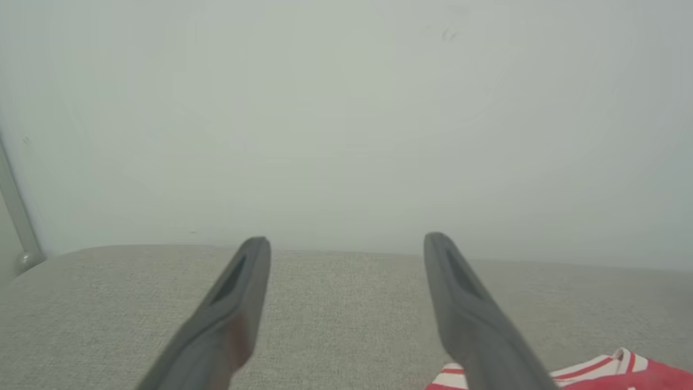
Prompt: Need the closer of the spot at [70, 387] and the spot at [144, 87] to the camera. Tell me briefly.
Response: Closer: the spot at [70, 387]

Prompt: Need the closer of the spot at [501, 220] and the spot at [286, 327] to the camera. Tell me briefly.
Response: Closer: the spot at [286, 327]

Prompt: Need the closer of the spot at [434, 43] and the spot at [431, 366] to the camera. Tell me briefly.
Response: Closer: the spot at [431, 366]

Prompt: Guess how far the spot at [601, 242] is from the lens. Tell me briefly.
Response: Close to 614 millimeters.

Prompt: Distance from the spot at [501, 220] to the spot at [286, 327]? Tell me briefly.
Response: Estimated: 412 millimeters.

